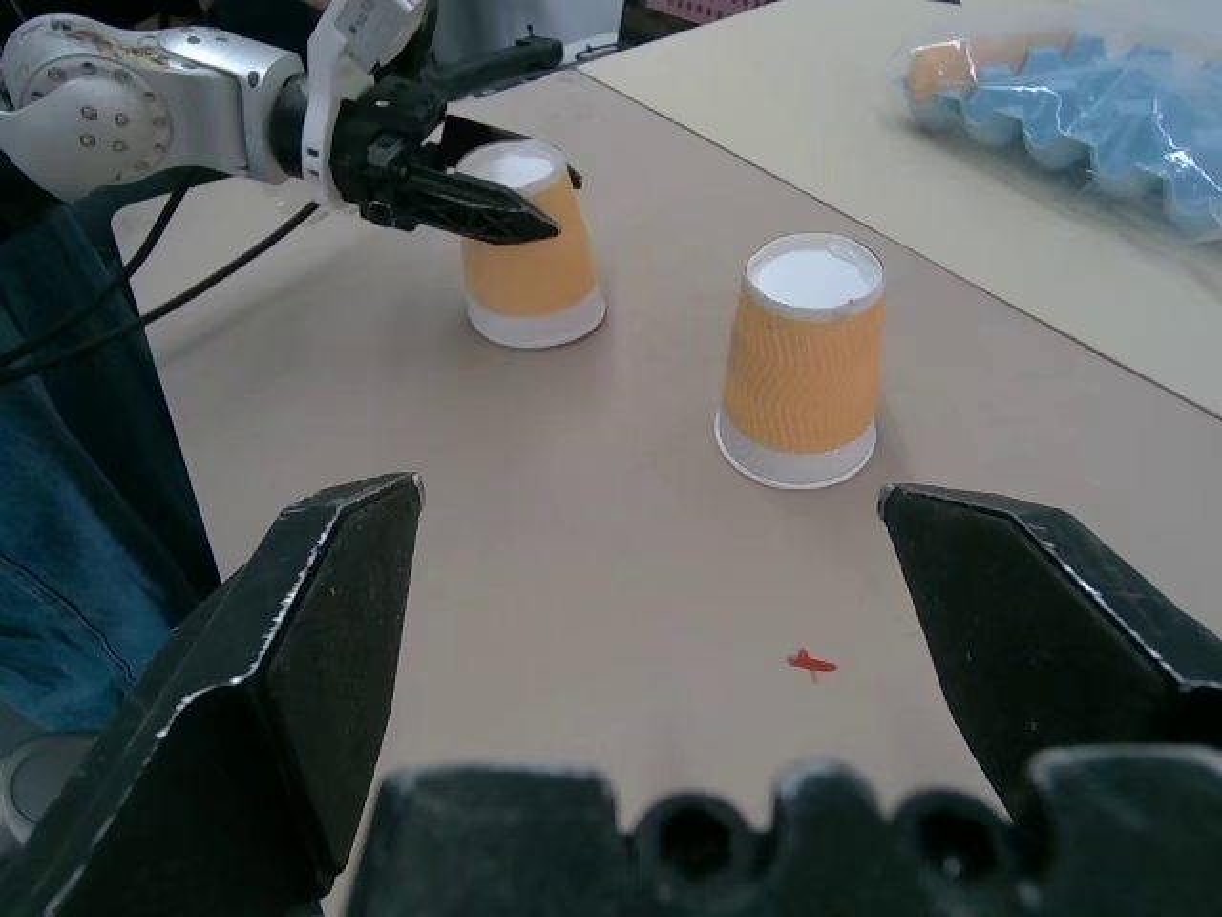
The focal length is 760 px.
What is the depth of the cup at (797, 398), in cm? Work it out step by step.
Physical span ≈ 10.1 cm
Opposite edges: (791, 488), (810, 233)
Span in the image = √((810 − 791)² + (488 − 233)²) = 256 px
Depth = focal length × physical span / span in the image = 760 × 10.1 / 256 = 30.0 cm
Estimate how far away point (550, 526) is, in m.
0.30
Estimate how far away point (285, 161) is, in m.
0.36
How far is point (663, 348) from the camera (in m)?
0.38
